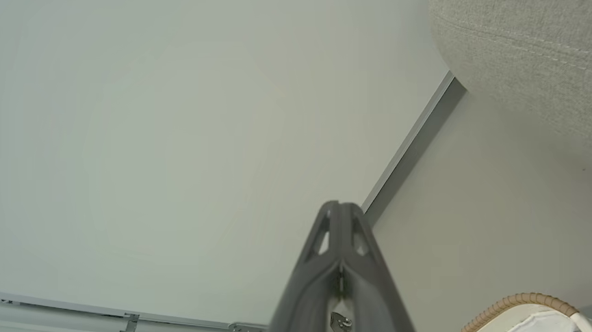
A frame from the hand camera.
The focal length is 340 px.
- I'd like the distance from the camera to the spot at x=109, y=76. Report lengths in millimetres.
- Its depth is about 582 millimetres.
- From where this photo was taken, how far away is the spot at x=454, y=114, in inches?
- Around 26.8 inches.
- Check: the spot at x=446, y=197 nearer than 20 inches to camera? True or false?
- False
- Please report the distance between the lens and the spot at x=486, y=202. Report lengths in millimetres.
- Roughly 529 millimetres.
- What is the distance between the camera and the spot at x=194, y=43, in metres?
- I'd say 0.586 metres.
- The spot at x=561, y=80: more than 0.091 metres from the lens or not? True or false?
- True
